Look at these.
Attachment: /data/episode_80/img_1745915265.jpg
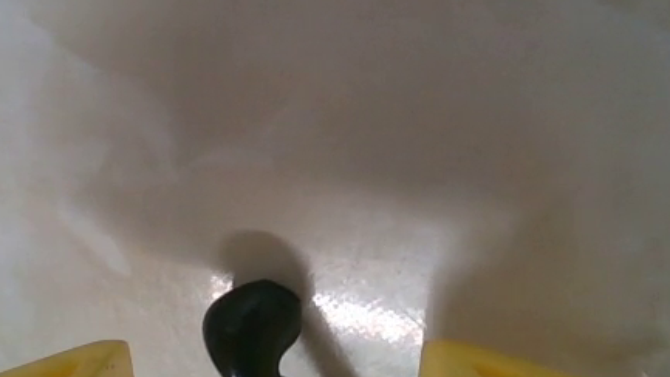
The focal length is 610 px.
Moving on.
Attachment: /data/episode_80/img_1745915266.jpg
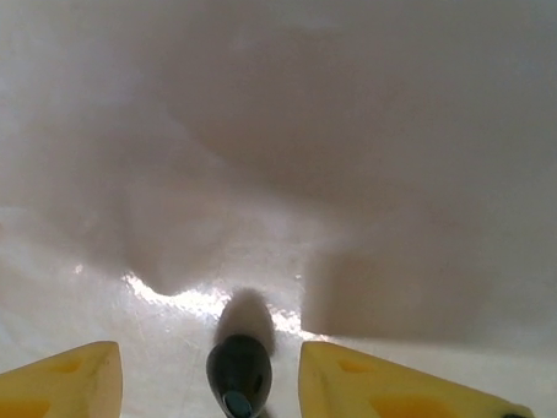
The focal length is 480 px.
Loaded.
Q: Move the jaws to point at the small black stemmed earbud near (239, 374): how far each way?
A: right by 0.2 inches / down by 0.1 inches
